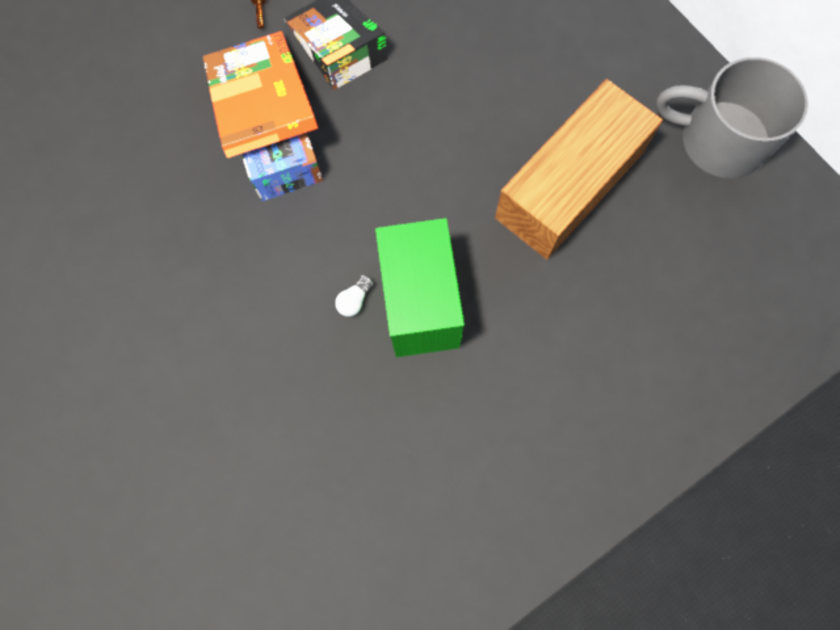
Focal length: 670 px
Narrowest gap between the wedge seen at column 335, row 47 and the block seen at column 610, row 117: 17.9 centimeters
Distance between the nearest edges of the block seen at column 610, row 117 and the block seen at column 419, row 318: 5.5 centimeters
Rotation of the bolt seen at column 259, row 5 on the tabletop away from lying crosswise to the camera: 83°
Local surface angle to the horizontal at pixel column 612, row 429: 0°
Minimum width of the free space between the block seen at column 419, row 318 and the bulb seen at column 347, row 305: 1.0 centimeters
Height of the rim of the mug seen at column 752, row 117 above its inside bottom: 6.2 centimeters
